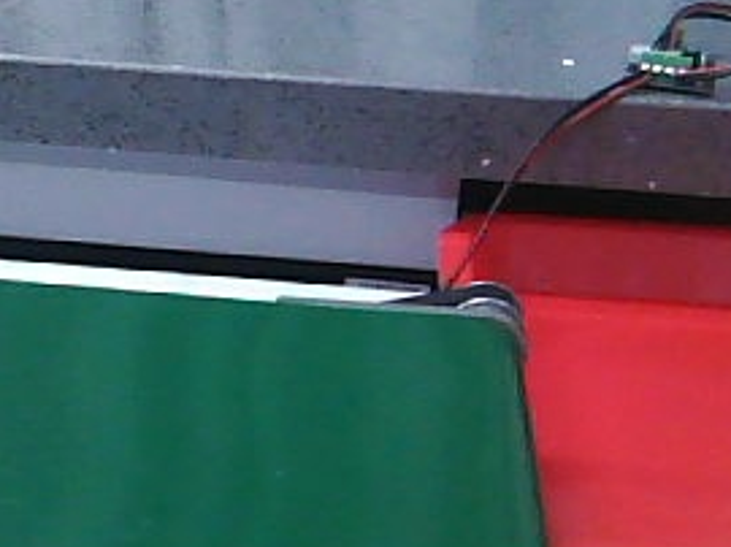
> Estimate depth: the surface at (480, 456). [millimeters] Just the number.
349
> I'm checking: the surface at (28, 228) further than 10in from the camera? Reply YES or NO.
YES
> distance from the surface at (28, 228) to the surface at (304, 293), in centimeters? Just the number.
13.2
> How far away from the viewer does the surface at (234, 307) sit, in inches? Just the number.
16.3
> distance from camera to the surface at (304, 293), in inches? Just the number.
23.3
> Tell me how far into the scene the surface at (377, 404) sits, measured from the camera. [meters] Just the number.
0.370
